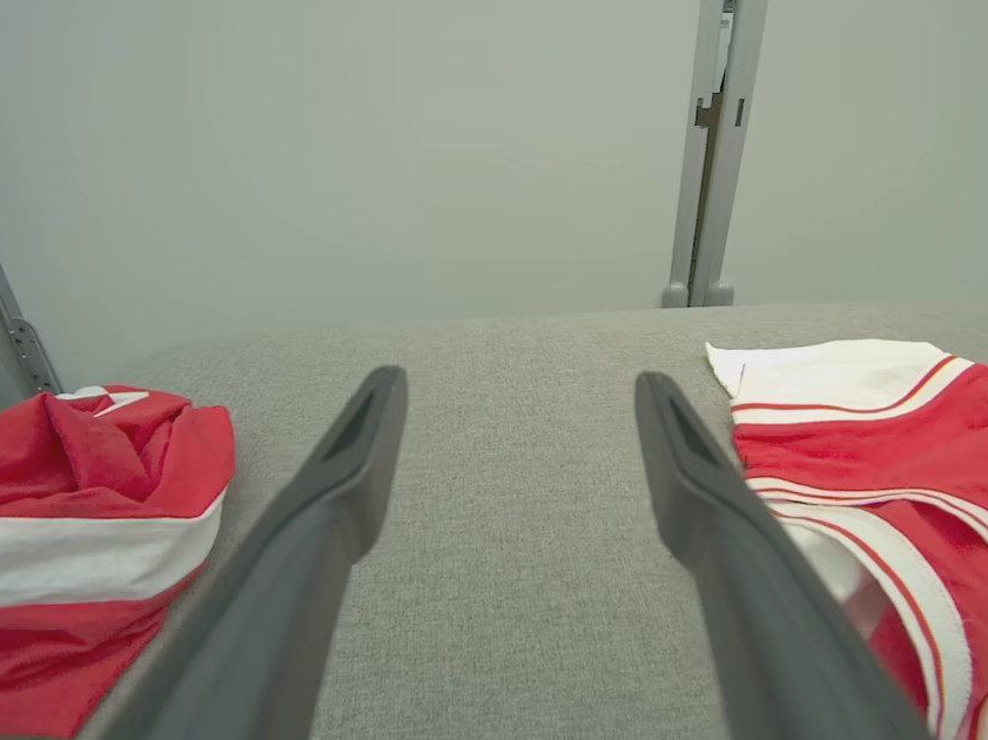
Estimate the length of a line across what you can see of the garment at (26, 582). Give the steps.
True span ~ 12.2 cm
Edge pixels: (10, 733), (47, 396)
Span in pixels = sqrt((47 - 10)**2 + (733 - 396)**2) = 339 px
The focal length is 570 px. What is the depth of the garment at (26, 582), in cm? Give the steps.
Depth = focal length * true span / span in pixels = 570 * 12.2 / 339 = 20.5 cm
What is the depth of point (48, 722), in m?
0.194
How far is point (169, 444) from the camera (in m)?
0.269
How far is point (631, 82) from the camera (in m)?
0.740
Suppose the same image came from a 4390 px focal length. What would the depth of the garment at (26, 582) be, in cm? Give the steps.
Depth = focal length * true span / span in pixels = 4390 * 12.2 / 339 = 158.0 cm
